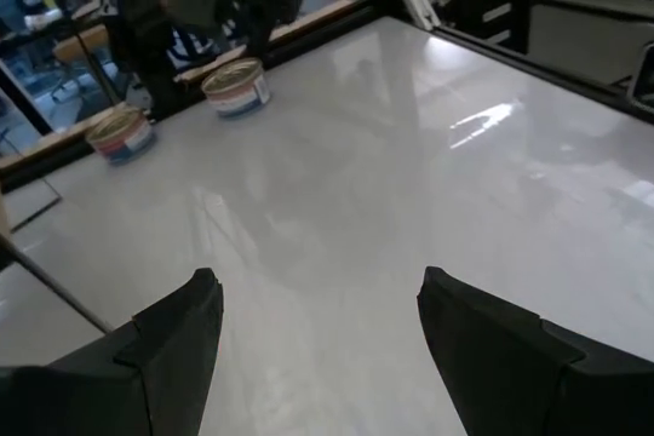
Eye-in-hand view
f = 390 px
The distance separating the gold-lidded tin seen at [235, 89] from the fingertips is 425 millimetres.
